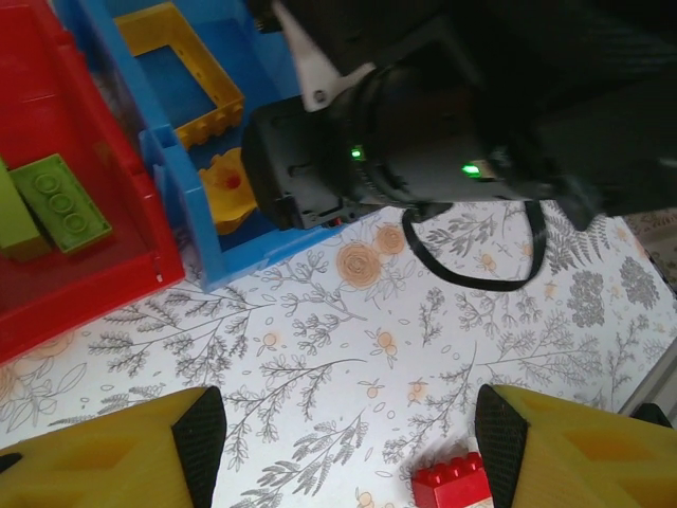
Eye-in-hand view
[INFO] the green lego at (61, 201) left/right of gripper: left
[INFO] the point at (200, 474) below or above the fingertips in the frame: below
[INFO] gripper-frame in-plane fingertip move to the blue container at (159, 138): left: 0.093 m; up: 0.035 m
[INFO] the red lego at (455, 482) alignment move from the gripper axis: right: 0.078 m; down: 0.199 m
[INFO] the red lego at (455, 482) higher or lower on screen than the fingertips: lower
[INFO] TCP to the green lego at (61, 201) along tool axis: 0.186 m
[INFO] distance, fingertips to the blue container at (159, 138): 0.171 m
